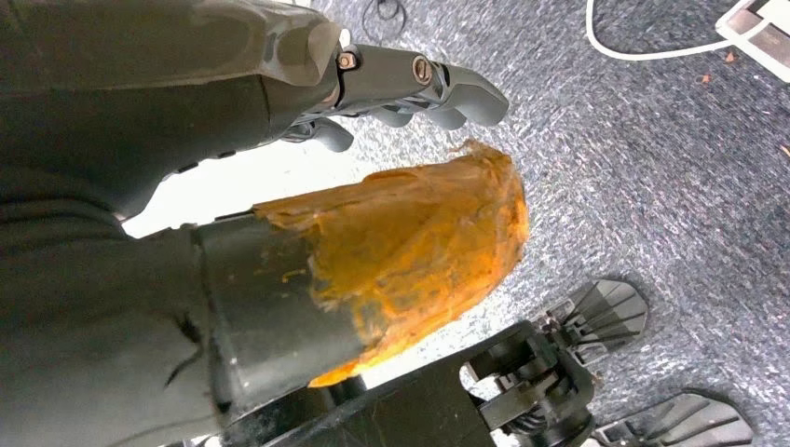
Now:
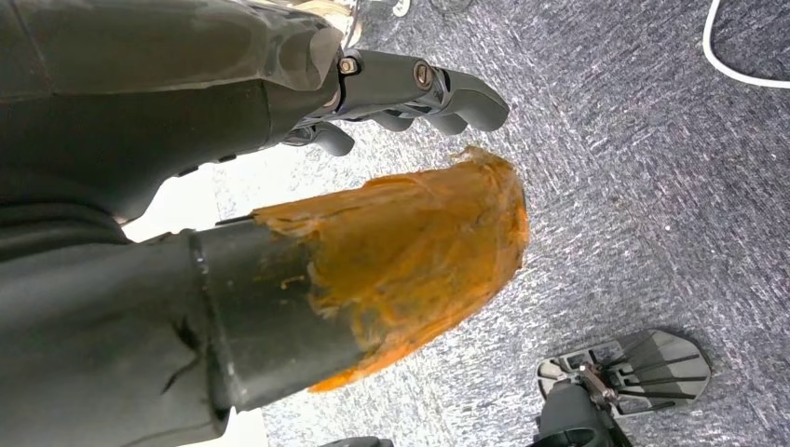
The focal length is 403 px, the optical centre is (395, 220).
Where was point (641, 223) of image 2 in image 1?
[570, 190]
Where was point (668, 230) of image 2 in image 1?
[592, 191]
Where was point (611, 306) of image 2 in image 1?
[559, 269]
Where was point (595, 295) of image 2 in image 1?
[545, 262]
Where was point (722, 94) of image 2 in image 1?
[610, 71]
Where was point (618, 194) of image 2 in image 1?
[547, 169]
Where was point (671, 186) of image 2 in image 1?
[587, 153]
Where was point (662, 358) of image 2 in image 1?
[608, 304]
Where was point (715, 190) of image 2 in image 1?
[621, 150]
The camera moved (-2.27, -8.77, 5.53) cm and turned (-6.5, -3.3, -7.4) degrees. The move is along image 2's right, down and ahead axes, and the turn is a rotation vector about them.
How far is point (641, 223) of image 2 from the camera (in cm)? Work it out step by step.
Same point in image 1: (570, 190)
Lens distortion: small
Without the rotation = (570, 190) rotated by (6.5, 3.3, 7.4) degrees = (606, 167)
Parallax in y = 167 − 223 = -56 px
Pixels from centre = 167 − 220 = -53 px
Depth = (focal length × move down − pixels from centre × move ahead) ÷ parallax = (403 × (-8.77) − (-53) × 5.53) ÷ (-56) = (-3534.31 − (-293.09)) ÷ (-56) = -3241.22 ÷ (-56) = 57.9 cm
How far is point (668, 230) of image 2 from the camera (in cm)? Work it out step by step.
Same point in image 1: (592, 191)
Lens distortion: small
Without the rotation = (592, 191) rotated by (6.5, 3.3, 7.4) degrees = (629, 171)
Parallax in y = 171 − 230 = -59 px
Pixels from centre = 171 − 220 = -49 px
Depth = (focal length × move down − pixels from centre × move ahead) ÷ parallax = (403 × (-8.77) − (-49) × 5.53) ÷ (-59) = (-3534.31 − (-270.97)) ÷ (-59) = -3263.34 ÷ (-59) = 55.3 cm
